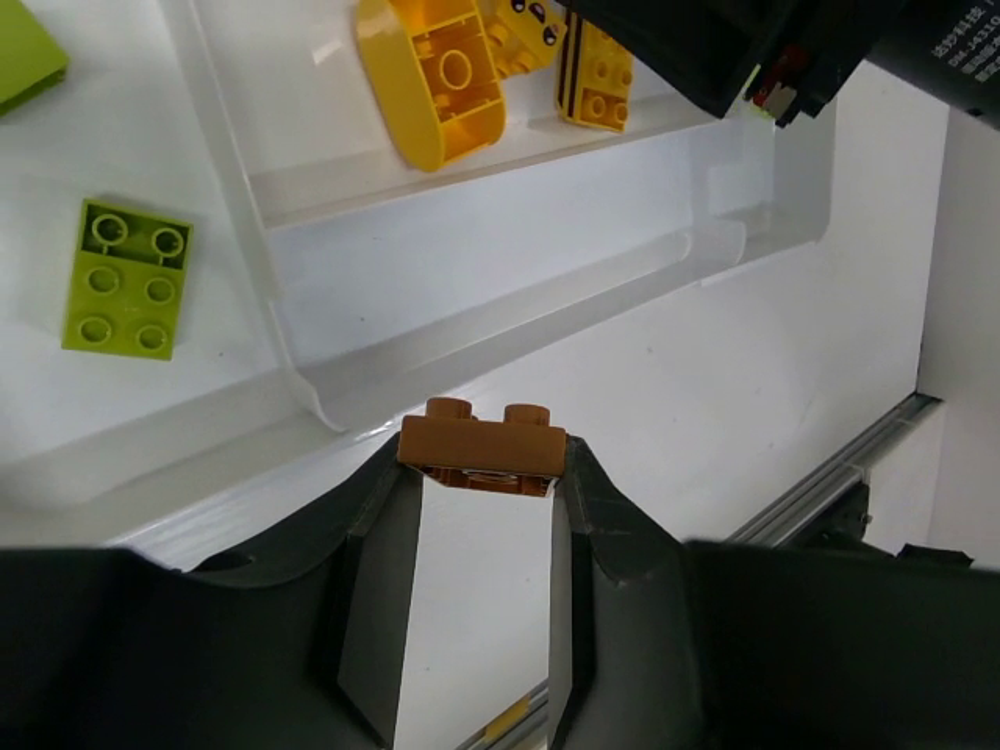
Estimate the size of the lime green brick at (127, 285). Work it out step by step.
Real size ≈ 4.6 cm
Endpoints: (116, 353), (139, 213)
Size in pixels = √((139 - 116)² + (353 - 213)²) = 142 px
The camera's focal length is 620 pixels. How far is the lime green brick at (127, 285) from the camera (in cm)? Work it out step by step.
Distance from the camera = focal length × real size / size in pixels = 620 × 4.6 / 142 = 20.1 cm
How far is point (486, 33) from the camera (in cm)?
24.1
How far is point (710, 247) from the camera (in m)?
0.368
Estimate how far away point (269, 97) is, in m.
0.222
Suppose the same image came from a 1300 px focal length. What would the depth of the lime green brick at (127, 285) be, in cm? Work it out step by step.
Distance from the camera = focal length × real size / size in pixels = 1300 × 4.6 / 142 = 42.1 cm
